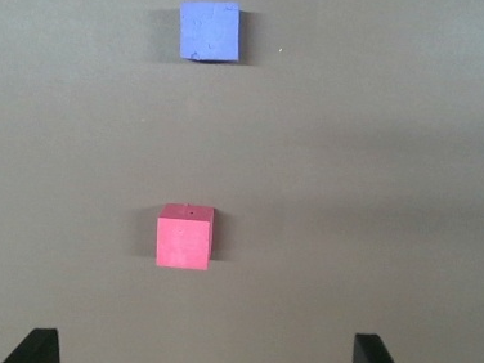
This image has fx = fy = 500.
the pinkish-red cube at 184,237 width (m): 0.07
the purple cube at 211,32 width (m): 0.07
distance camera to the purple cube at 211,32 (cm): 53
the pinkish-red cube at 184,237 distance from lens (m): 0.57
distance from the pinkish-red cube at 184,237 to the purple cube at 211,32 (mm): 229
